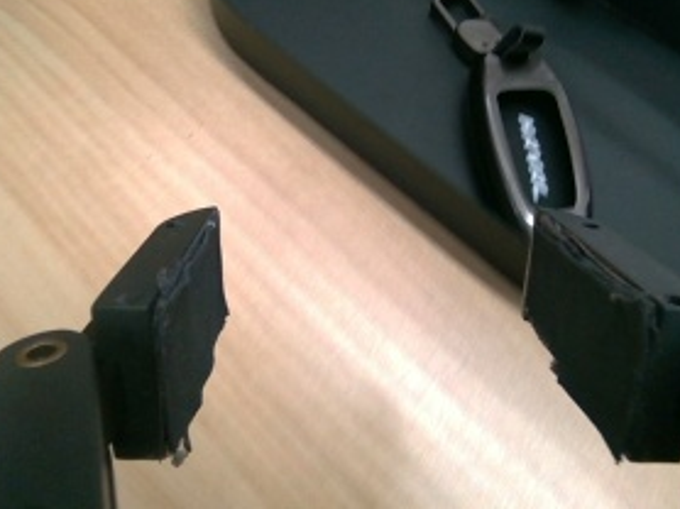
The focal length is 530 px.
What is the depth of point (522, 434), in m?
0.17
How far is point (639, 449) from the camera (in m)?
0.07
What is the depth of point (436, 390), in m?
0.18
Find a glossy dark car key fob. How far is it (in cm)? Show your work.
Position in the image: (522, 128)
Opposite edges: (474, 115), (561, 90)
Size in pixels = sqrt((561 - 474)**2 + (115 - 90)**2) = 91 px
True size ~ 3.7 cm
Distance from the camera = focal length * true size / size in pixels = 530 * 3.7 / 91 = 21.5 cm
